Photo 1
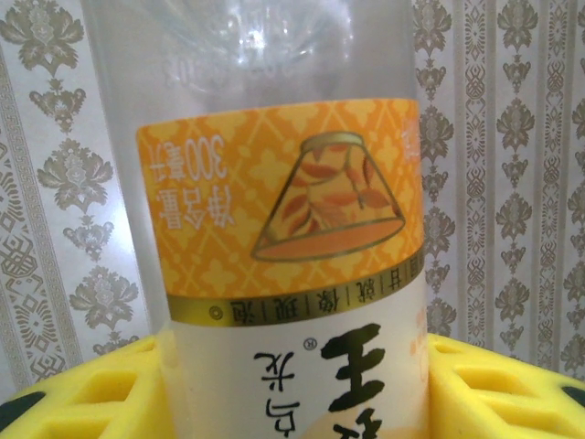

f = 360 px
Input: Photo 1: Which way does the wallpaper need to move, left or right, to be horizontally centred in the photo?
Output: left
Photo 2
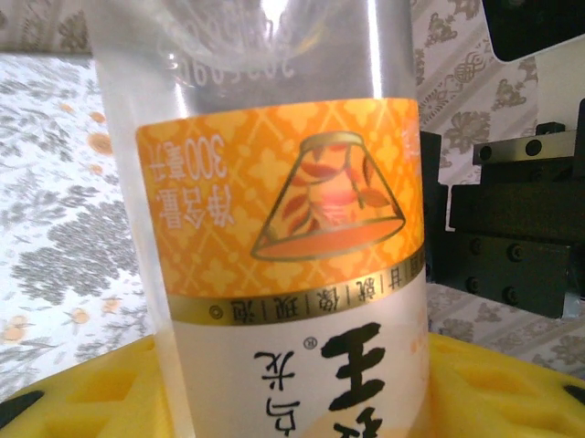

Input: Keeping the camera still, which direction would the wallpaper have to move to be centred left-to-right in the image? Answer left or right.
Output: right
